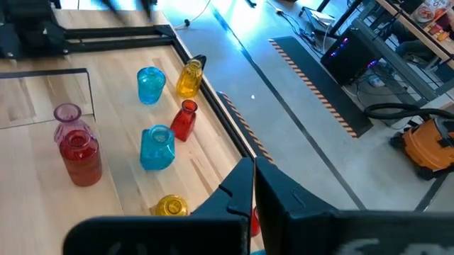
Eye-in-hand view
Question: With the camera looking straight north, which compass direction, east or west, leads from the striped strip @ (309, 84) toward the yellow vase @ (188, 83)?
Answer: West

Question: If depth is the z coordinate along the optical axis, pointing away from the lens, is the depth of the striped strip higher than that of the red vase @ (181, 127)?
Answer: Yes

Question: In a frame centered on the striped strip with image x pointing right, is the x coordinate of the red vase @ (181, 127) negative or positive?
Answer: Negative

Question: Suppose a depth sensor read the red vase @ (181, 127) as exactly as far away as the striped strip, and the reading for the striped strip was accurate. Was the reading for the red vase @ (181, 127) too low or too high?
Answer: Too high

